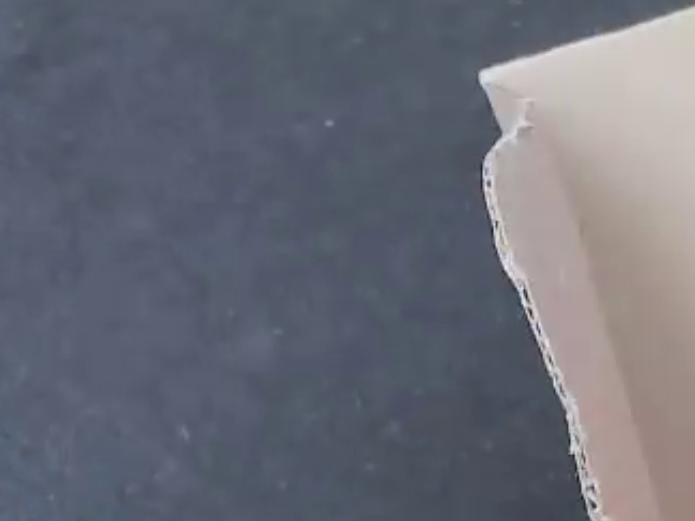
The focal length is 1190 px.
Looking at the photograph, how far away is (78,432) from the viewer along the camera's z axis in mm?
302

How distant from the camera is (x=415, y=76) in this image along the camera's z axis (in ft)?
1.156

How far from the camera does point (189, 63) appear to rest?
354 millimetres

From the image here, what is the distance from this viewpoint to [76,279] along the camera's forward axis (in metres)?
0.322

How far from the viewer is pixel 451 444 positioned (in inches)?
11.95

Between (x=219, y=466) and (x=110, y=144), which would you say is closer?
(x=219, y=466)

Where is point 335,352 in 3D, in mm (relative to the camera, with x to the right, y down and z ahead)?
(-3, 24, 314)

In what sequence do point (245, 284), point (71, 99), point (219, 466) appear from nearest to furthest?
point (219, 466), point (245, 284), point (71, 99)

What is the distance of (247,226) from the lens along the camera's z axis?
0.329 metres

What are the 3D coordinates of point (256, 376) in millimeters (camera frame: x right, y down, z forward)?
(-24, 31, 311)

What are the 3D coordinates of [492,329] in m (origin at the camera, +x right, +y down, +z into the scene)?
(0.039, 0.019, 0.317)

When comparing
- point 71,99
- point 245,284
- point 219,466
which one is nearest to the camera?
point 219,466

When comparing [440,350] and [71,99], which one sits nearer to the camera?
[440,350]

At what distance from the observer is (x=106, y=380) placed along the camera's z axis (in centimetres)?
30.9

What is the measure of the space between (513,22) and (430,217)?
75 mm

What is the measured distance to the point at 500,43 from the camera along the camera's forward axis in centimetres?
35.8

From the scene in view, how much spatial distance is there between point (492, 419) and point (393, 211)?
0.066 m

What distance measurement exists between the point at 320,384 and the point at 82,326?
0.067m

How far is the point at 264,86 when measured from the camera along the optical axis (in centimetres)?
35.0

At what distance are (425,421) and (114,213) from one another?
0.105m

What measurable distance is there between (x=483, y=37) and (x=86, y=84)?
0.122m

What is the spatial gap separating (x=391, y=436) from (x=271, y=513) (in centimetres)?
3.7

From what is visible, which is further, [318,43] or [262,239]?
[318,43]
